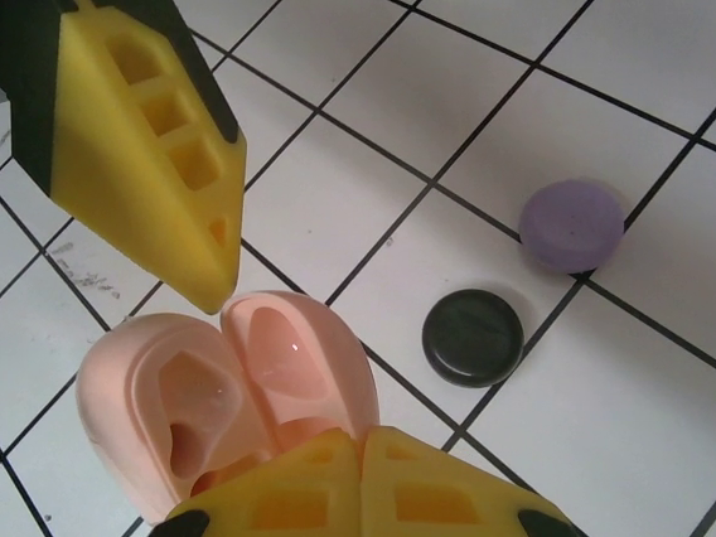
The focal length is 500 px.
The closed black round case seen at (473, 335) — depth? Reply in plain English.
The camera is separated from the closed black round case seen at (473, 335) by 24.3cm.
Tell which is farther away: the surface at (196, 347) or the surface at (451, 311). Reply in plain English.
Of the surface at (196, 347) and the surface at (451, 311), the one farther from the camera is the surface at (451, 311).
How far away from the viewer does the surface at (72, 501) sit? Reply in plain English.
From the viewpoint of this photo, the surface at (72, 501) is 28.3cm away.
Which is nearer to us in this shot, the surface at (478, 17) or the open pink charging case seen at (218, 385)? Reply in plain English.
Weighing the surface at (478, 17) against the open pink charging case seen at (218, 385) for camera distance, the nearer is the open pink charging case seen at (218, 385).
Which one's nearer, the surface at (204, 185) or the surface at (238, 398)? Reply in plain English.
Of the surface at (204, 185) and the surface at (238, 398), the lower depth value goes to the surface at (238, 398).
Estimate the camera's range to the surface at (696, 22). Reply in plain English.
The range from the camera to the surface at (696, 22) is 29.3cm.
